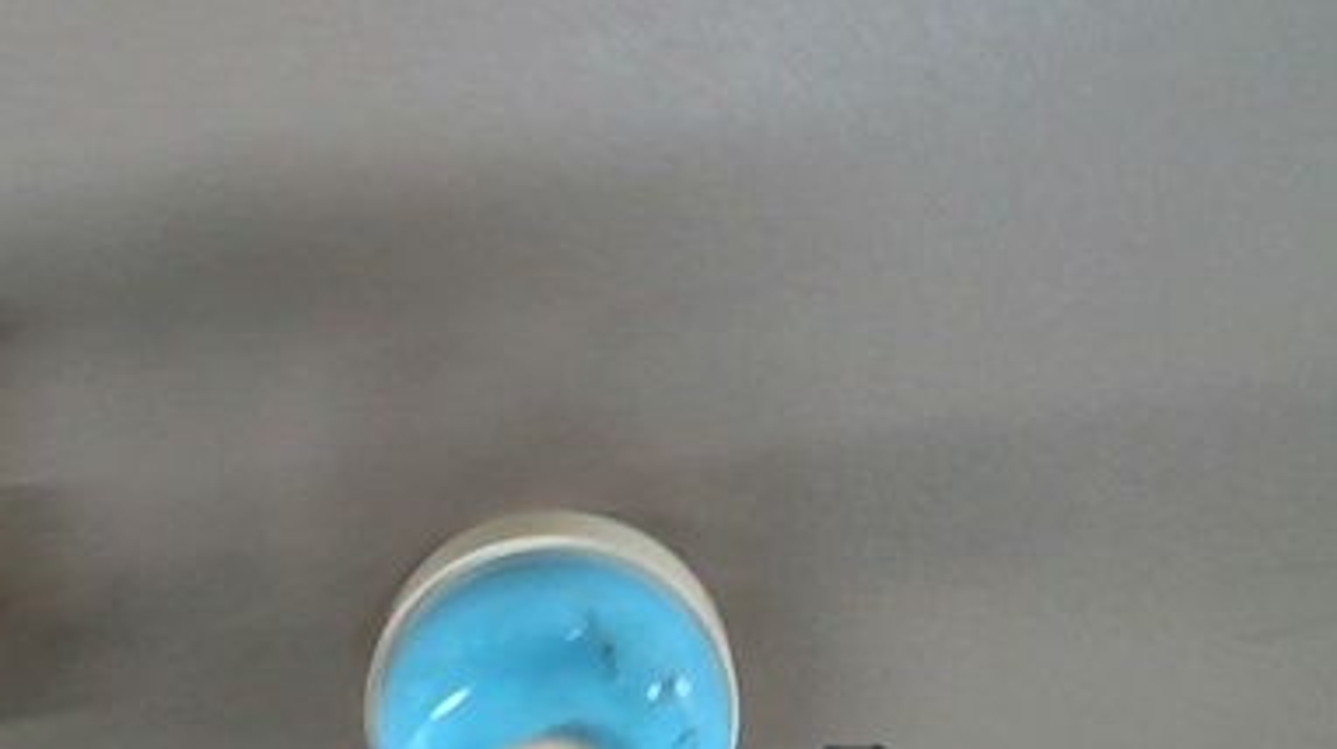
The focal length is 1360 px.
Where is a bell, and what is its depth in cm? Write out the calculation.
Location: (554, 705)
Edge pixels: (365, 714), (736, 714)
Size in the image = 736 - 365 = 371 px
Actual size ≈ 6.1 cm
Distance from the camera = focal length · actual size / size in the image = 1360 · 6.1 / 371 = 22.4 cm
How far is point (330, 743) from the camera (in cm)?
24.8
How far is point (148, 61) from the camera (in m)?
0.230
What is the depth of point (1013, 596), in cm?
23.7
